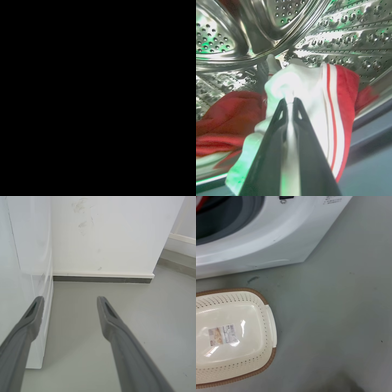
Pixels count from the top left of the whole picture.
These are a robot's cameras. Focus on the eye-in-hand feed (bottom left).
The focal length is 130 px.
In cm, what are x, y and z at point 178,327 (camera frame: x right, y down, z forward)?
(39.2, 16.8, 76.1)

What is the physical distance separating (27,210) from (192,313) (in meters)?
0.947

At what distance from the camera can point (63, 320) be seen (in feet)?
2.161

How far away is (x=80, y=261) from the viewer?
843 mm

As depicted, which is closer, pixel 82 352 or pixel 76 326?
pixel 82 352

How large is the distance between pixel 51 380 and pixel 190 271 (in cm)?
125.2

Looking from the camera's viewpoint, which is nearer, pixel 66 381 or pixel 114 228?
pixel 66 381

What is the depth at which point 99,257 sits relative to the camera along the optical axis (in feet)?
2.780

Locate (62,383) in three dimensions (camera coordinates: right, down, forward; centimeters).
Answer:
(-12.0, 31.0, 44.7)

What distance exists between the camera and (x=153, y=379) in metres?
0.061

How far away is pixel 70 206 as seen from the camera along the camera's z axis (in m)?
0.653

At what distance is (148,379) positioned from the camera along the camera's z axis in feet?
0.201

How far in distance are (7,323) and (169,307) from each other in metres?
0.854

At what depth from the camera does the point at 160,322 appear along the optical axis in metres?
0.766

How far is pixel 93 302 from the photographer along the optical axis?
803 mm

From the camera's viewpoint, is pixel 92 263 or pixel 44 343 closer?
pixel 44 343

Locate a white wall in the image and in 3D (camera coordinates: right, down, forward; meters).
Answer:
[107,236], at (0.051, -0.321, 0.779)

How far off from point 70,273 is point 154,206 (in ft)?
1.866
